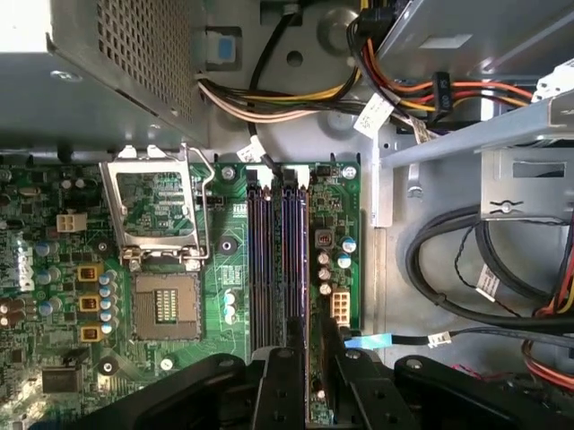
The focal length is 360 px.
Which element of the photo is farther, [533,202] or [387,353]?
[387,353]

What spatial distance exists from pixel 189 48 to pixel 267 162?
71 mm

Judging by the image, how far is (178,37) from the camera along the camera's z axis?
6.21 inches

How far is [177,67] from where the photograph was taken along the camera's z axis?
0.154 m

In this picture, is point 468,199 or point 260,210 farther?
point 468,199

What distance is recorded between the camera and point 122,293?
21.5 cm

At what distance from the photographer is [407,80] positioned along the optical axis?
20.2 cm

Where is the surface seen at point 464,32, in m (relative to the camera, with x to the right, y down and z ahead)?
(0.073, -0.077, 0.144)

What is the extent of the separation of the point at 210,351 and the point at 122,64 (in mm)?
174

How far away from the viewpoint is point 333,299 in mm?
207

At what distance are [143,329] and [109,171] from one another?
0.096m

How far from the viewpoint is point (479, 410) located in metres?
0.084

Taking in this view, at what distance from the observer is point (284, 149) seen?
8.68 inches

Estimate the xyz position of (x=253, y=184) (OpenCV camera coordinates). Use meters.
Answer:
(-0.019, -0.019, 0.201)

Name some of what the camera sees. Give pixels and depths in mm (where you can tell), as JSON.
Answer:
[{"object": "open square metal processor socket", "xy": [164, 305], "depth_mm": 216}, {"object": "green motherboard", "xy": [54, 295], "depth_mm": 214}, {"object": "thin blue-tipped cable", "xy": [367, 340]}, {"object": "white end latches", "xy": [261, 175], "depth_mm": 196}]

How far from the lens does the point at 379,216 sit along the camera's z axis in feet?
0.721

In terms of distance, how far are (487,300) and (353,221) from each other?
10.6 centimetres

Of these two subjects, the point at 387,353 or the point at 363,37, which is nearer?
the point at 363,37
